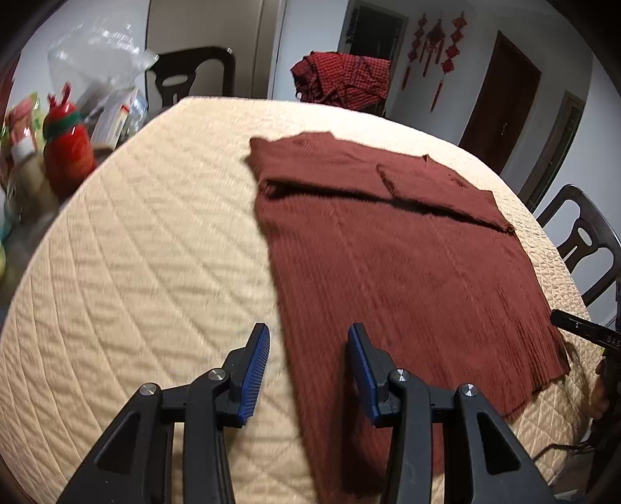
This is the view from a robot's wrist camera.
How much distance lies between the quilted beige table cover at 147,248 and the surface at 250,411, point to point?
around 13.4 centimetres

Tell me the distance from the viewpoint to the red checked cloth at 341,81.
around 78.8 centimetres

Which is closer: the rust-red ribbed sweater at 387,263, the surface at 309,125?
the rust-red ribbed sweater at 387,263

